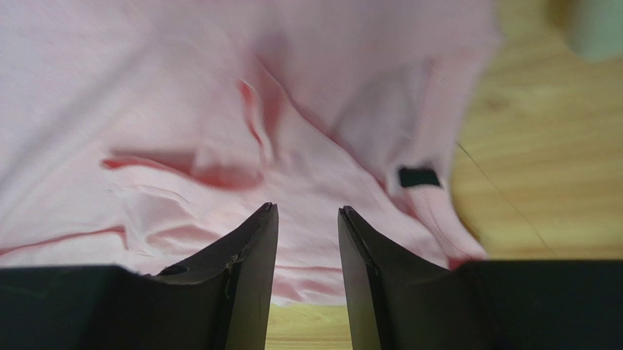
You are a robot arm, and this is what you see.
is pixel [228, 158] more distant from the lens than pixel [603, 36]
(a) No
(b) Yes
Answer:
b
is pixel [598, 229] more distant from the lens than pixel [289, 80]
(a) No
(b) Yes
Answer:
b
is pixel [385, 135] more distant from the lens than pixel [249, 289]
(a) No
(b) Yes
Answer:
b
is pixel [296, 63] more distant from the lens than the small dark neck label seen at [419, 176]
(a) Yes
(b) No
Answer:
b
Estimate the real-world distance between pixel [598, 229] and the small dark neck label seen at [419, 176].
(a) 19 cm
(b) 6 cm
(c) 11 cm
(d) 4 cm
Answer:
c
